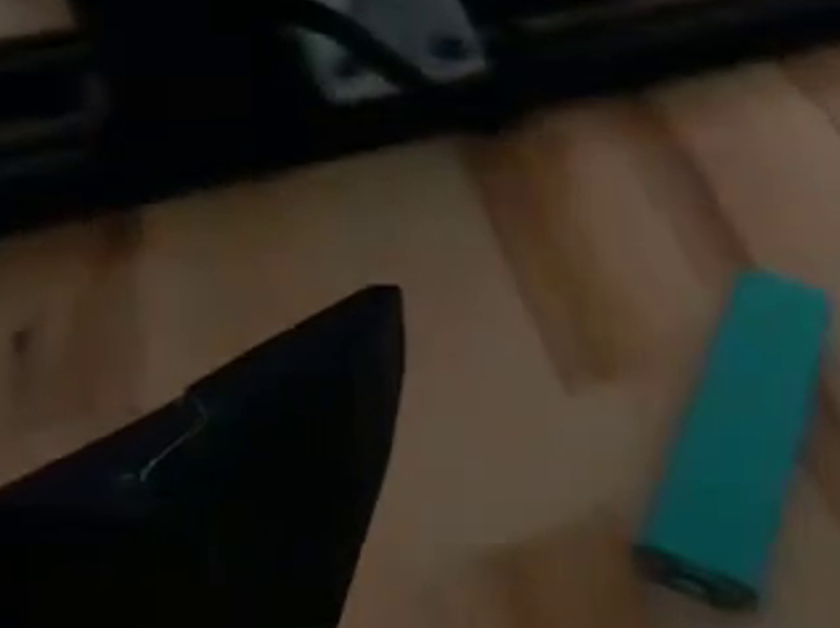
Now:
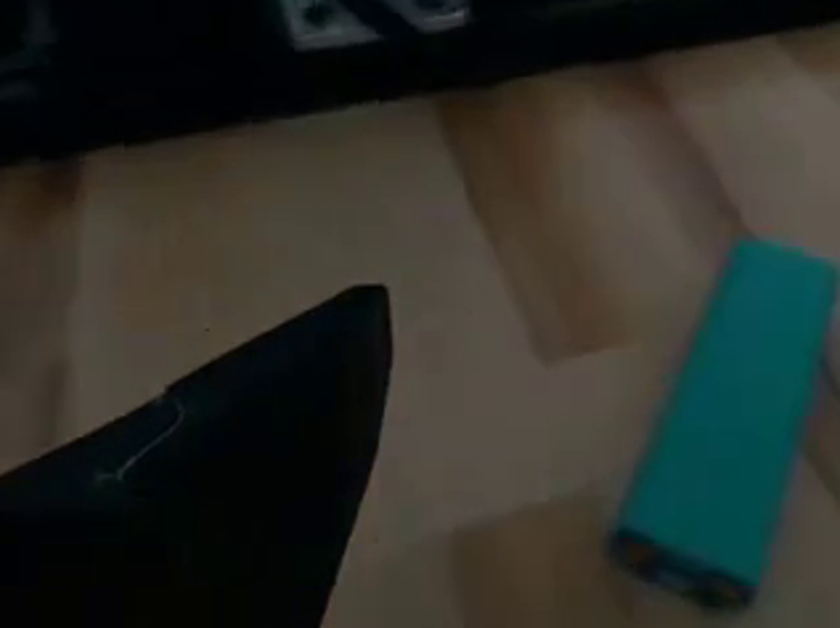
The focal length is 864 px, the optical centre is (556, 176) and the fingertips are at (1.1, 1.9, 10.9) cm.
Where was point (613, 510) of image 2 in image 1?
[633, 528]
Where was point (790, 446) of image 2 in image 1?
[790, 461]
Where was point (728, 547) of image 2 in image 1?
[734, 556]
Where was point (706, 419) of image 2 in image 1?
[712, 444]
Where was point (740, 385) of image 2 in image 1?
[742, 411]
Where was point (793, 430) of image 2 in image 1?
[793, 448]
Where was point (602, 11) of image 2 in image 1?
[607, 48]
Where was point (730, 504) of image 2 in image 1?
[735, 521]
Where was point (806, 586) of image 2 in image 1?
[806, 589]
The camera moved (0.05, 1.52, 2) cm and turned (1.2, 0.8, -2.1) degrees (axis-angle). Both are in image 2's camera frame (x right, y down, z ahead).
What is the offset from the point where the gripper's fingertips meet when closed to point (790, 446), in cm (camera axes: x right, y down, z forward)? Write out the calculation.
Match in image 1: (790, 461)
Lens distortion: small
Corrected for the turn = (790, 461) rotated by (-1.2, -0.8, 2.1) degrees = (768, 488)
Parallax in y = 488 - 446 = 42 px
Pixels from centre = 488 - 176 = 312 px
Depth = (focal length · move down - pixels from centre · move ahead) / parallax = (864 · 1.52 - 312 · 2) / 42 = (1313.28 - 624) / 42 = 689.28 / 42 = 16.4 cm
Right of the camera = (x - centre x) · depth / focal length = (790 - 556) · 16.4 / 864 = 4.4 cm
Down from the camera = (y - centre y) · depth / focal length = (446 - 176) · 16.4 / 864 = 5.1 cm
From the fingertips = (right, down, depth) - fingertips = (4.4, 5.1, 16.4) - (1.1, 1.9, 10.9) = (3.3, 3.2, 5.5) cm
Is that point where the fingertips would close? no
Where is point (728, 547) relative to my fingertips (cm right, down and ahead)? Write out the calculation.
Match in image 1: (734, 556)
Lens distortion: small
Corrected for the turn = (734, 556) rotated by (-1.2, -0.8, 2.1) degrees = (709, 583)
Parallax in y = 583 - 547 = 36 px
Pixels from centre = 583 - 176 = 407 px
Depth = (focal length · move down - pixels from centre · move ahead) / parallax = (864 · 1.52 - 407 · 2) / 36 = (1313.28 - 814) / 36 = 499.28 / 36 = 13.9 cm
Right of the camera = (x - centre x) · depth / focal length = (728 - 556) · 13.9 / 864 = 2.8 cm
Down from the camera = (y - centre y) · depth / focal length = (547 - 176) · 13.9 / 864 = 6.0 cm
From the fingertips = (right, down, depth) - fingertips = (2.8, 6.0, 13.9) - (1.1, 1.9, 10.9) = (1.7, 4.1, 3.0) cm
Is that point where the fingertips would close? no
